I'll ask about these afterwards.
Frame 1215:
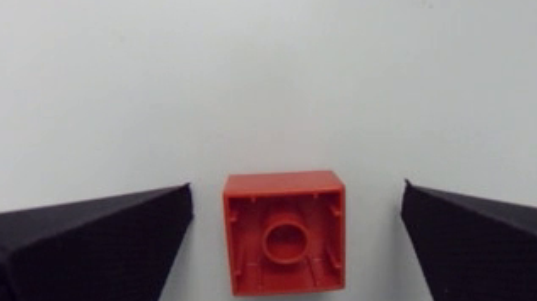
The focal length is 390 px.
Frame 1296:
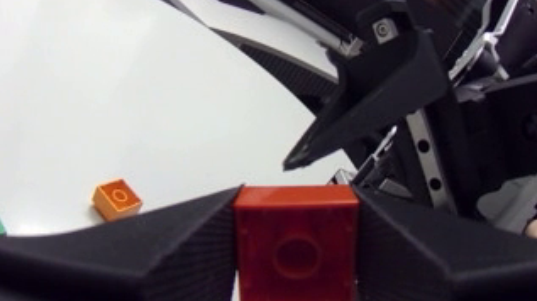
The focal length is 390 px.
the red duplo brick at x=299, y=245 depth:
102 millimetres.
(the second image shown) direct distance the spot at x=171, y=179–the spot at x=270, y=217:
328 millimetres.
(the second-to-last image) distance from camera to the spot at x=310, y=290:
104 millimetres.
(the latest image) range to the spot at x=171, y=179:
410 millimetres.
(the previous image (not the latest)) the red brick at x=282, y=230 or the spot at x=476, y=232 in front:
The spot at x=476, y=232.
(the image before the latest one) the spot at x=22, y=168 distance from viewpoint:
119 millimetres.
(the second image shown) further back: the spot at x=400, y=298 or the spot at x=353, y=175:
The spot at x=353, y=175.
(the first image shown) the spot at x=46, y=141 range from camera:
118 millimetres.
